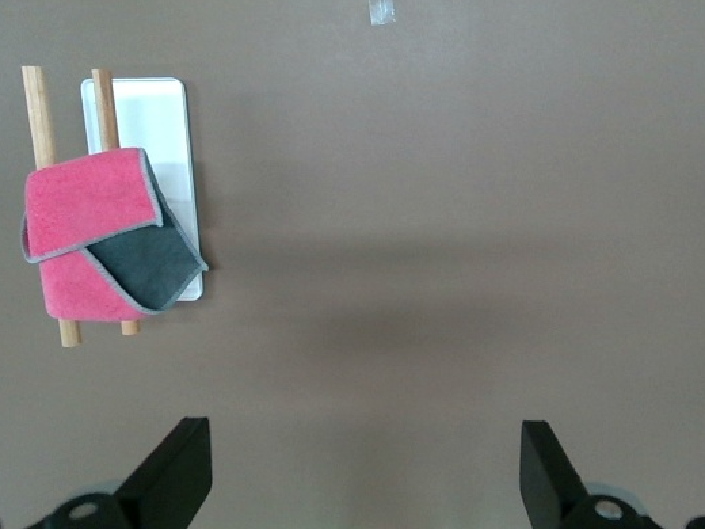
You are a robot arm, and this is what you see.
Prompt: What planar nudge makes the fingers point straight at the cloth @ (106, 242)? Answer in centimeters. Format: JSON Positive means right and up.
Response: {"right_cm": -24.9, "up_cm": 2.6}

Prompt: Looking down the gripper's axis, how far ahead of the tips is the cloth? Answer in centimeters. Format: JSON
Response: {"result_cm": 29.8}

